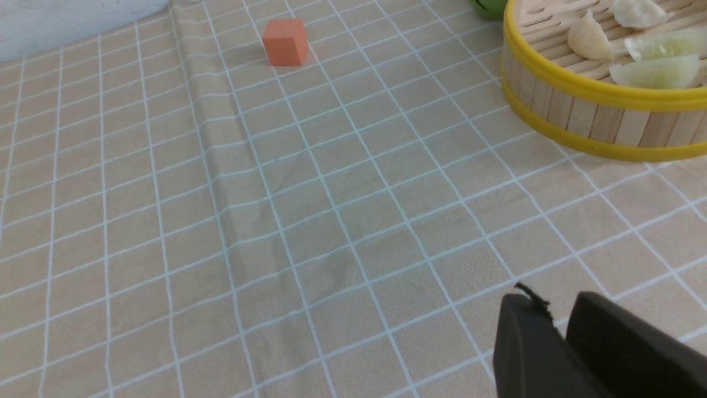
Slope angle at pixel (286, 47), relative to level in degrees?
roughly 85 degrees

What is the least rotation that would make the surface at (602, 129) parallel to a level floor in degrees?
roughly 87 degrees

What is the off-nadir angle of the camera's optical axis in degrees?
roughly 40 degrees

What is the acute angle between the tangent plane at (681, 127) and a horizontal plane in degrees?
roughly 90 degrees

